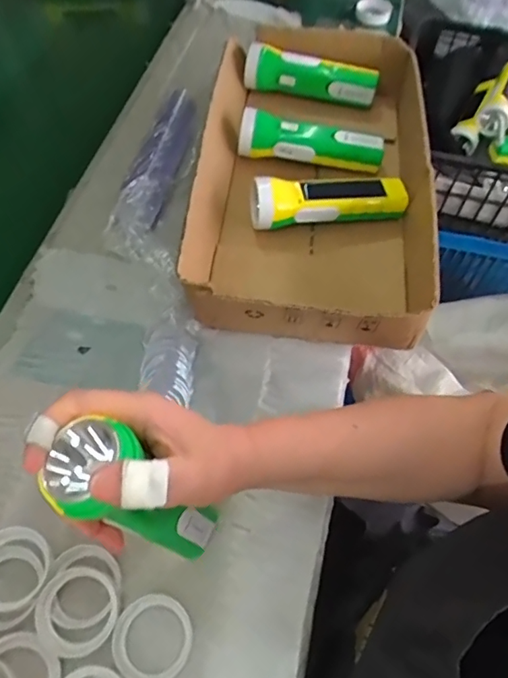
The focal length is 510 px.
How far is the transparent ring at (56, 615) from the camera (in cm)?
34.4
